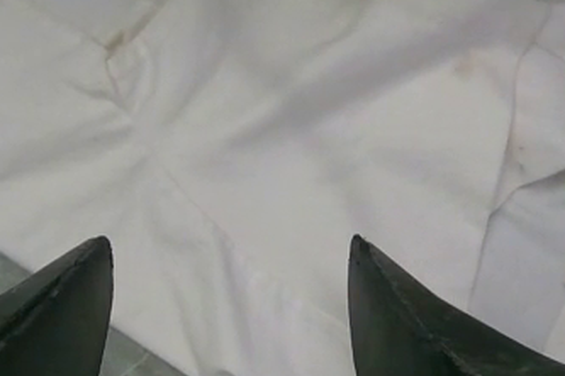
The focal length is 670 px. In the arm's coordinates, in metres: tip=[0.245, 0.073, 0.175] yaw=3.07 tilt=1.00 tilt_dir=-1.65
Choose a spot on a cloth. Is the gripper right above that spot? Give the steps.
Cloth: at (292, 100)
Where the gripper would land: (238, 256)
Offset right in the picture ≈ 0.027 m
Offset up in the picture ≈ 0.074 m
Picture right, in the arm's axes = (cos(yaw), sin(yaw)) = (cos(3.07), sin(3.07)) = (-0.997, 0.072)
Picture up, in the arm's axes = (-sin(yaw), cos(yaw)) = (-0.072, -0.997)
Move = offset right · picture right + offset up · picture up = 0.027 · (-0.997, 0.072) + 0.074 · (-0.072, -0.997) = (-0.032, -0.072) m
New position = tip + move = (0.245, 0.073) + (-0.032, -0.072) = (0.213, 0.001) m
Length of the move = √((-0.032)² + (-0.072)²) = 0.079 m
Lined up (within 0.02 m)? 0.079 ≥ 0.02, so no
